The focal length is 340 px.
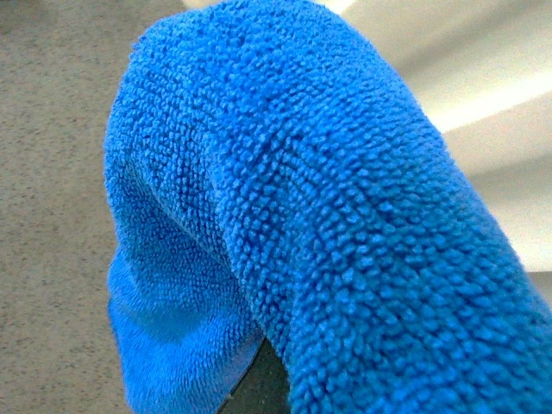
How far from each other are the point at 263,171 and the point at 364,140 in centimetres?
1.9

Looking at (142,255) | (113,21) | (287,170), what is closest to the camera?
(287,170)

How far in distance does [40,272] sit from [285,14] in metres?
0.31

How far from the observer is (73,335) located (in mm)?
291

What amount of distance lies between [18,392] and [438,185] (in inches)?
13.19

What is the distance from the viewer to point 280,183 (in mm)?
63

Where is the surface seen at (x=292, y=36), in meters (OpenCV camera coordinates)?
(0.003, -0.035, 0.068)

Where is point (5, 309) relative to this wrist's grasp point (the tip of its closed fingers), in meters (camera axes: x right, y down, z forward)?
(-0.223, 0.055, 0.169)

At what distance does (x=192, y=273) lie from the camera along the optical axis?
0.312 feet

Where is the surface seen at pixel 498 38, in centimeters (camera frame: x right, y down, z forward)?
(19.6, -15.2, 29.9)

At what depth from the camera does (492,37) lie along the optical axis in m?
0.30

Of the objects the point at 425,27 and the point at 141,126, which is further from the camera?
the point at 425,27

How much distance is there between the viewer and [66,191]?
1.042 feet

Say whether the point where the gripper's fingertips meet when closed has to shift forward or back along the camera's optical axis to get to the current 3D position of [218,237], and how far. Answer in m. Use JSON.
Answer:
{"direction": "back", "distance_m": 0.028}

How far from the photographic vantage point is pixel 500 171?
1.116 ft

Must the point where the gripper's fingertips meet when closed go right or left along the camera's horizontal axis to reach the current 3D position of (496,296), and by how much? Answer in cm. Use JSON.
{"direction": "right", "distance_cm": 2.7}

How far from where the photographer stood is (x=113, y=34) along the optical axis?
1.277ft

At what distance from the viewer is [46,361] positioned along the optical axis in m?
0.28

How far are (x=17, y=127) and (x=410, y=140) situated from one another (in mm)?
362

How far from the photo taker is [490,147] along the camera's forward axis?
325 millimetres

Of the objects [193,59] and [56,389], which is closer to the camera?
[193,59]

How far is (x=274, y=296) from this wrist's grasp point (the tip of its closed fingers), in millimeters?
37

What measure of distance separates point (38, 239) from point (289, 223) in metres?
0.31

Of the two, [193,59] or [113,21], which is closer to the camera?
[193,59]

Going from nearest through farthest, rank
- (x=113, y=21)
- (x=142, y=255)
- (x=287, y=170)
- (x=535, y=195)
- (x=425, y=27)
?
(x=287, y=170), (x=142, y=255), (x=425, y=27), (x=535, y=195), (x=113, y=21)

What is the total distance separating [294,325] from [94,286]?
0.30 m

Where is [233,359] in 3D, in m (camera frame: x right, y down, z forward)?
(-0.012, 0.040, 0.093)
